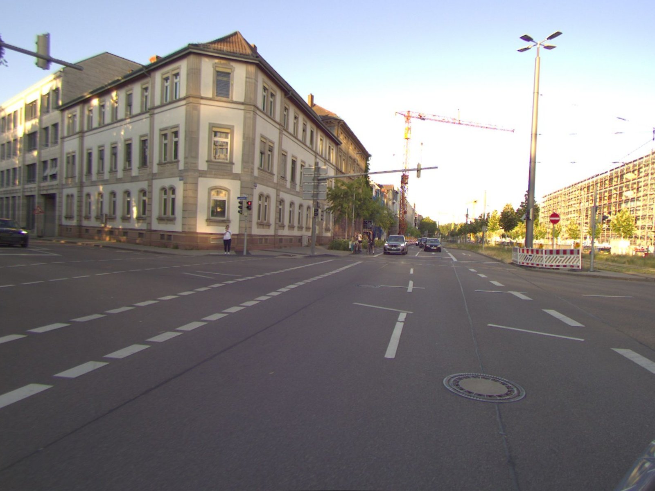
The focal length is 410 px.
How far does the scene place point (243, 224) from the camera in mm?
26699

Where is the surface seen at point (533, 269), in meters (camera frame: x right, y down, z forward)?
(9.88, 1.13, 19.26)

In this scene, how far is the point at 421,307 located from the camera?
325 inches

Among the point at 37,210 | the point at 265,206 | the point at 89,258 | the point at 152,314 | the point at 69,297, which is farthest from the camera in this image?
the point at 37,210

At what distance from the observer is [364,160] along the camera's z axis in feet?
226

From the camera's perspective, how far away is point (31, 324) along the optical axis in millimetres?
6199

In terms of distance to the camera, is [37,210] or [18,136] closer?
[37,210]

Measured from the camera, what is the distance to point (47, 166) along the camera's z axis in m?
43.2

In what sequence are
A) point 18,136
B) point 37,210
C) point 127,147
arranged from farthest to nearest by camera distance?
point 18,136 > point 37,210 > point 127,147

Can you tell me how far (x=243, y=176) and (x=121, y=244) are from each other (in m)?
10.7

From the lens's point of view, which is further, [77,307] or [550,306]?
[550,306]

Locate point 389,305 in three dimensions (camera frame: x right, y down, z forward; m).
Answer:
(1.30, 1.20, 8.51)

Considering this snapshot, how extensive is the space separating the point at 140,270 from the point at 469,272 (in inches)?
498

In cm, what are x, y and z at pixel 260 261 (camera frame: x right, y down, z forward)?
(-319, 73, 1968)

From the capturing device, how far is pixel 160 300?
842 cm

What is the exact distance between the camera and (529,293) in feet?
35.1

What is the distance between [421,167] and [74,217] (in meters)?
32.3

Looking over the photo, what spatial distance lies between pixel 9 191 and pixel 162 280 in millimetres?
55042

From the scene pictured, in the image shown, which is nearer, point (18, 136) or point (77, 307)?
point (77, 307)

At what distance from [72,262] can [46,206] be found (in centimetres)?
3781

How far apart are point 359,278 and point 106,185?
94.9ft

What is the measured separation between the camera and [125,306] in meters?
7.67

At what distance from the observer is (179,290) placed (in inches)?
384
